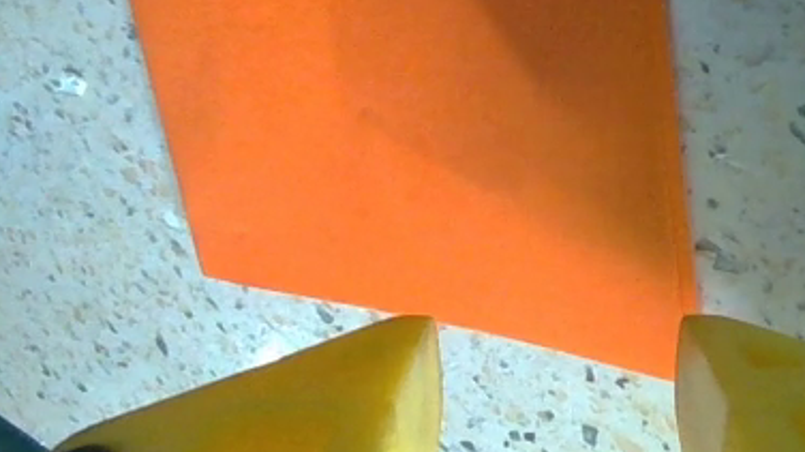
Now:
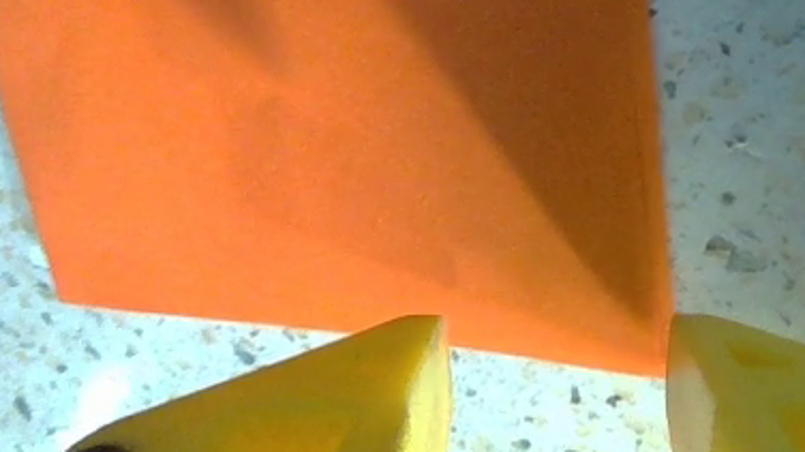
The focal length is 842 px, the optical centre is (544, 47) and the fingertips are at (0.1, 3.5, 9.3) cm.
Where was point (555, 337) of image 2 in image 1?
[572, 320]
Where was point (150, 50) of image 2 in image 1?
[270, 63]
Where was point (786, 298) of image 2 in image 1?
[766, 300]
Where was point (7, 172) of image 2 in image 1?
[148, 146]
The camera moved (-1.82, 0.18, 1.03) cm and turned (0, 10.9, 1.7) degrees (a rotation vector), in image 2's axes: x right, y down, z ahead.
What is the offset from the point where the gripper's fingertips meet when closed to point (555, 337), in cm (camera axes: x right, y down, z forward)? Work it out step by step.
Same point in image 1: (572, 320)
Lens distortion: small
Without the rotation = (572, 320) rotated by (0, -10.9, -1.7) degrees = (419, 324)
Disparity in x = 419 − 555 = -136 px
Pixels from centre = 419 − 544 = -125 px
Depth = (focal length × move right − pixels from centre × move ahead) / disparity = (842 × (-1.82) − (-125) × 1.03) / (-136) = (-1532.44 − (-128.75)) / (-136) = -1403.69 / (-136) = 10.3 cm
Right of the camera = (x − centre x) × depth / focal length = (555 − 544) × 10.3 / 842 = 0.1 cm
Down from the camera = (y − centre y) × depth / focal length = (337 − 47) × 10.3 / 842 = 3.5 cm
From the fingertips = (right, down, depth) − fingertips = (0.1, 3.5, 10.3) − (0.1, 3.5, 9.3) = (0.0, 0.0, 1.0) cm
Between the fingers? maybe
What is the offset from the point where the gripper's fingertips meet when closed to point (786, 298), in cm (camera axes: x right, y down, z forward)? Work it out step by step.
Same point in image 1: (766, 300)
Lens distortion: small
Without the rotation = (766, 300) rotated by (0, -10.9, -1.7) degrees = (608, 288)
Disparity in x = 608 − 786 = -178 px
Pixels from centre = 608 − 544 = 64 px
Depth = (focal length × move right − pixels from centre × move ahead) / disparity = (842 × (-1.82) − 64 × 1.03) / (-178) = (-1532.44 − 65.92) / (-178) = -1598.36 / (-178) = 9.0 cm
Right of the camera = (x − centre x) × depth / focal length = (786 − 544) × 9.0 / 842 = 2.6 cm
Down from the camera = (y − centre y) × depth / focal length = (298 − 47) × 9.0 / 842 = 2.7 cm
From the fingertips = (right, down, depth) − fingertips = (2.6, 2.7, 9.0) − (0.1, 3.5, 9.3) = (2.5, -0.8, -0.3) cm
Between the fingers? maybe
